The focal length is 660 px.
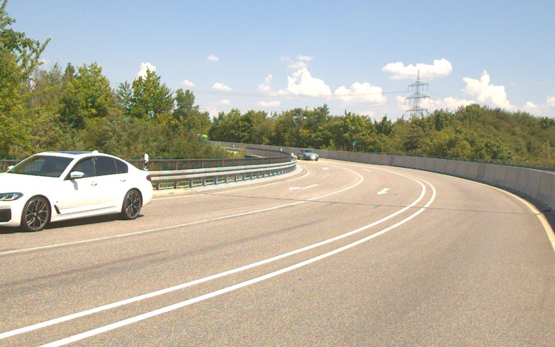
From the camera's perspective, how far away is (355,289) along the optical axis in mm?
8051

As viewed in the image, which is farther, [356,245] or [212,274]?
[356,245]

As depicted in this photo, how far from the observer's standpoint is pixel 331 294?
25.2ft

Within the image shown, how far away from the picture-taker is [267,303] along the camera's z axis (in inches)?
283

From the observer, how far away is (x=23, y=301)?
22.3ft

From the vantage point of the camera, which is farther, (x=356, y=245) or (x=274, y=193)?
(x=274, y=193)

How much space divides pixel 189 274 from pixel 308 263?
194 centimetres

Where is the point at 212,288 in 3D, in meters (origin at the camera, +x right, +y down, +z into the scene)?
(-0.77, 1.30, 7.83)

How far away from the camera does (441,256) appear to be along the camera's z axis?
1124 centimetres

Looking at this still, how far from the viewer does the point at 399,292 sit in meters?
8.03

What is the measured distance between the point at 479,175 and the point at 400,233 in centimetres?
3448

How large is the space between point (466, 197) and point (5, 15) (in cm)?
1940

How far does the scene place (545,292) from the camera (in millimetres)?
8349

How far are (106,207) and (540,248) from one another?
28.9 ft

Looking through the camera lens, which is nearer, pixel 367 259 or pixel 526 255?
pixel 367 259

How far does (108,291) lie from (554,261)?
744 centimetres

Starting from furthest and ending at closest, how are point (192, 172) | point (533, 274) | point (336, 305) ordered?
point (192, 172)
point (533, 274)
point (336, 305)

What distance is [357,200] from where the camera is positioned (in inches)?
926

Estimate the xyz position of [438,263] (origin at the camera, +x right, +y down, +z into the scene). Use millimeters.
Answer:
(2491, 1322, 10431)

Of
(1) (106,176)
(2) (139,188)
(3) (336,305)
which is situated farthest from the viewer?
(2) (139,188)

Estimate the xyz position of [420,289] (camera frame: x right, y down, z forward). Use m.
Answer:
(1.74, 1.35, 8.22)

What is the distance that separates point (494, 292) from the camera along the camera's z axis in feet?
27.2

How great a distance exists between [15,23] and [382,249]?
17.6 meters
